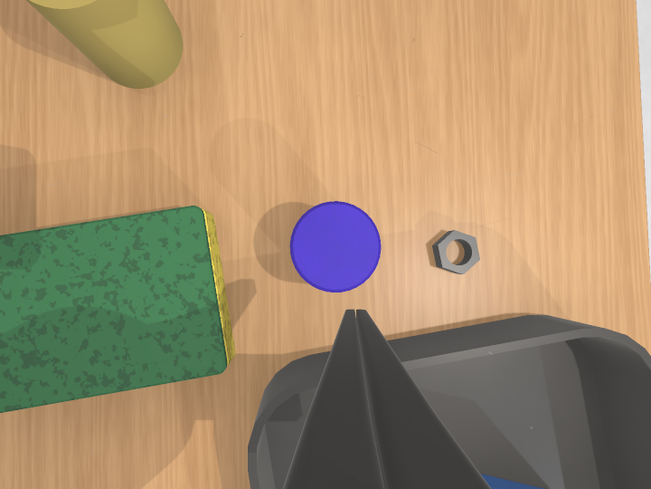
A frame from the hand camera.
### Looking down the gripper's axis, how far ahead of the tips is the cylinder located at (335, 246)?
Roughly 52 mm ahead of the tips.

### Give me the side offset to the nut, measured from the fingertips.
About 63 mm right.

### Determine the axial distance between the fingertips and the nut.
89 mm along the approach axis.

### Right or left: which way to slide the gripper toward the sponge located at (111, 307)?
Left for the sponge located at (111, 307).

